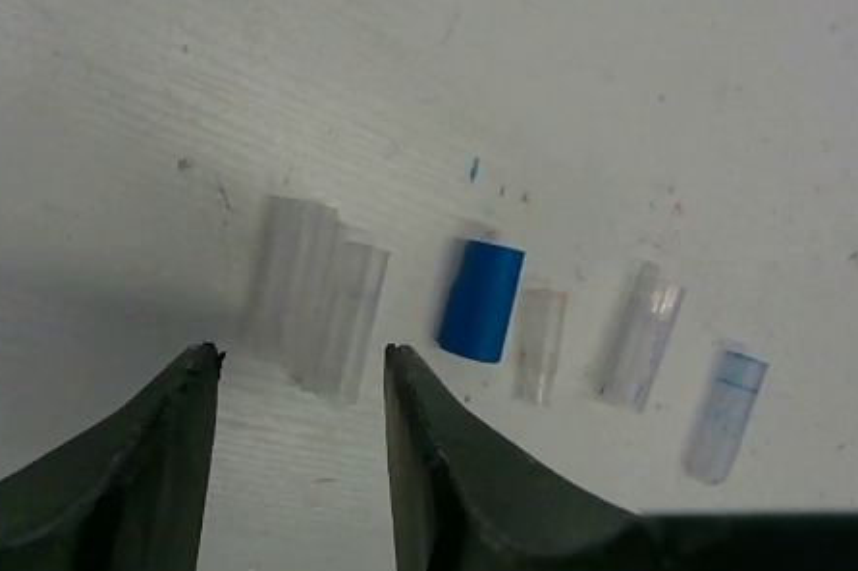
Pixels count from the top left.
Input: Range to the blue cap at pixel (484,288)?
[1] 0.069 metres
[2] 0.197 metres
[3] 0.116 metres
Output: 2
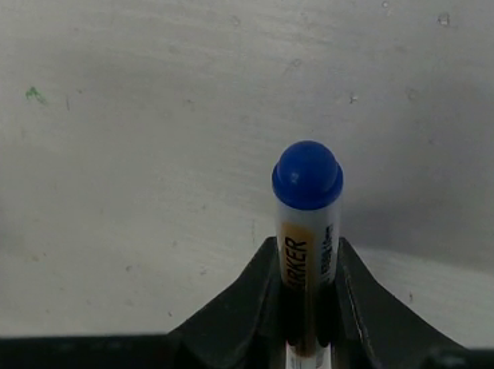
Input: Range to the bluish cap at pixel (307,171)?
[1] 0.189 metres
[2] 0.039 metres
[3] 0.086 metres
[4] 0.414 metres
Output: 3
